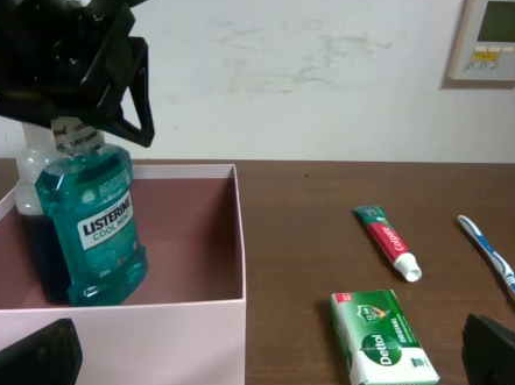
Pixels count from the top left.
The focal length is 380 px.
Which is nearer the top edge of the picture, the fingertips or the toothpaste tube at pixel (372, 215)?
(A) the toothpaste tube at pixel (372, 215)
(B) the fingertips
A

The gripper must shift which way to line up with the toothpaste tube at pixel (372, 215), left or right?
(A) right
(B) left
A

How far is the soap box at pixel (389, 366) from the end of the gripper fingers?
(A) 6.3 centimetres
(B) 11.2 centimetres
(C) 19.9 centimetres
C

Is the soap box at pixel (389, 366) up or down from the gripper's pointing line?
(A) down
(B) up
A

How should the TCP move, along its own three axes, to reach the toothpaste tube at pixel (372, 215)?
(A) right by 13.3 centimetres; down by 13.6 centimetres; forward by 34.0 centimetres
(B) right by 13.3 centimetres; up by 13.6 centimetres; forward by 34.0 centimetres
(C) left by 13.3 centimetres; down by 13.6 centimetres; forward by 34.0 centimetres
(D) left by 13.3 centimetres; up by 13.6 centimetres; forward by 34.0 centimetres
A

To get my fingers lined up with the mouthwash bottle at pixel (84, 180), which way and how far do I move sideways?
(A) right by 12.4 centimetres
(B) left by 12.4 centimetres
B

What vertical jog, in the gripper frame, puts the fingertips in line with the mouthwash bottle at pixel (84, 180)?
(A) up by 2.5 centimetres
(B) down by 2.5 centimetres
B

